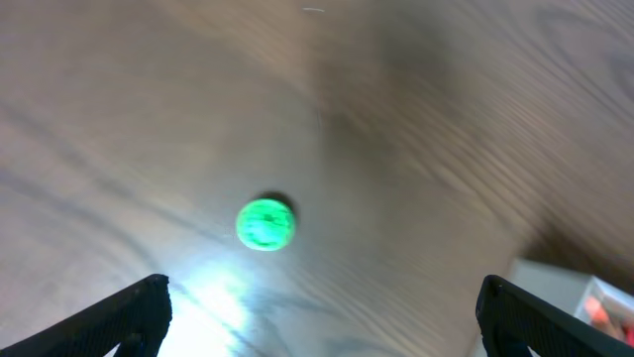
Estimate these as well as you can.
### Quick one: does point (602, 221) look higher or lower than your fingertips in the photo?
higher

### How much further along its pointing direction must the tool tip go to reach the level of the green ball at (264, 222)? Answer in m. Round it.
0.20 metres

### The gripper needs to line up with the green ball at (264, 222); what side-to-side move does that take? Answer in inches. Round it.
2 inches to the left

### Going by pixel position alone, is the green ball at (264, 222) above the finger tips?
yes

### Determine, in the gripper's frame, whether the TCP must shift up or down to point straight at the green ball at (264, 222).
down

